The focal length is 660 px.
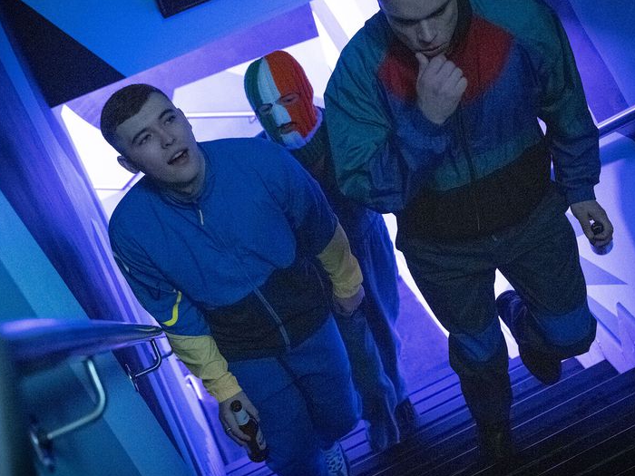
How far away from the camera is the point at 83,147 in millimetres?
3621

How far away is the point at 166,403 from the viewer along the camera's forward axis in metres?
2.94

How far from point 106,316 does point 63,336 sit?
162 centimetres

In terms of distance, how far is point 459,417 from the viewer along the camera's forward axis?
3.13m

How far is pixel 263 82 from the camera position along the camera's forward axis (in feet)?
9.03

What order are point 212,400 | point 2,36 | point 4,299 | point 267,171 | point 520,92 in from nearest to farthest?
point 4,299 → point 520,92 → point 267,171 → point 2,36 → point 212,400

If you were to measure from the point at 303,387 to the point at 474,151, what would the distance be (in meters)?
1.14

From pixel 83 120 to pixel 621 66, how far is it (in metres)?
2.64

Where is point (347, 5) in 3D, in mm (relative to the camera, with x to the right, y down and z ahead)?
(168, -1268, 3543)

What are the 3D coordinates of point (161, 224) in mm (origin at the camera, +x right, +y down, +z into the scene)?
(-482, -44, 2095)

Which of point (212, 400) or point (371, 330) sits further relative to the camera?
point (212, 400)

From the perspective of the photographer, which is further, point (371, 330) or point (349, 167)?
point (371, 330)

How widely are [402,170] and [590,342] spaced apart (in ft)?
3.49

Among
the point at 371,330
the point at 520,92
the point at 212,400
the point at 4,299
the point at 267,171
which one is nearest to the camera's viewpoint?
the point at 4,299

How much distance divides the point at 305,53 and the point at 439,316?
2.02 meters

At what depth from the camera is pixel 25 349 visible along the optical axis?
748 mm

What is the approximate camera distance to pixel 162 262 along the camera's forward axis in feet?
6.88

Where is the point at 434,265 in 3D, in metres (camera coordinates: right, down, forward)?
(0.38, 0.09, 2.08)

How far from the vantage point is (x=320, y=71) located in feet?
12.3

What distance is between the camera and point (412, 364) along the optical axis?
4.41 meters

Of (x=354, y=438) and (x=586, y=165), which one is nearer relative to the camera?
(x=586, y=165)

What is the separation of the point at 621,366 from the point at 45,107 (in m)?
2.87

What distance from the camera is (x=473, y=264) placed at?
2048mm
